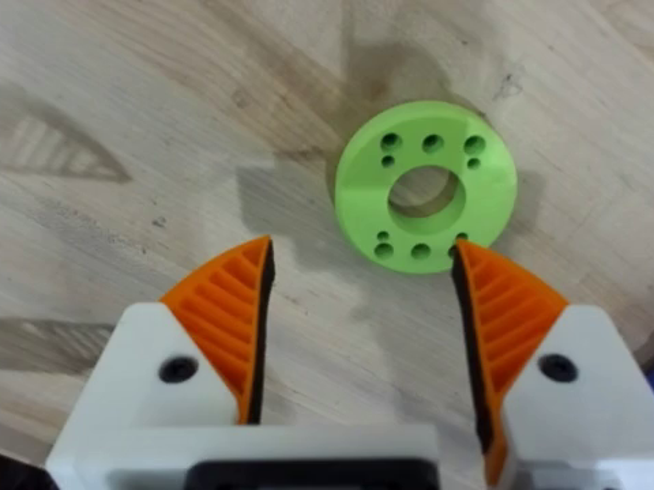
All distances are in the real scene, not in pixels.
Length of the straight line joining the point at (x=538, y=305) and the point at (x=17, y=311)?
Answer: Looks like 30.2 centimetres.
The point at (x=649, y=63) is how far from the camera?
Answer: The depth is 22.1 centimetres.
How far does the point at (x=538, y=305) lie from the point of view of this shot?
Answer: Somewhere near 11.2 centimetres.
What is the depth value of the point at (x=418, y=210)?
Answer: It's about 26.1 centimetres away.
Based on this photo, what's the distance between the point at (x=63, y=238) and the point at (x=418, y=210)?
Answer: Looks like 19.2 centimetres.
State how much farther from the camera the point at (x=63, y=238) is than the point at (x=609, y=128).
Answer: 4.1 centimetres more distance.
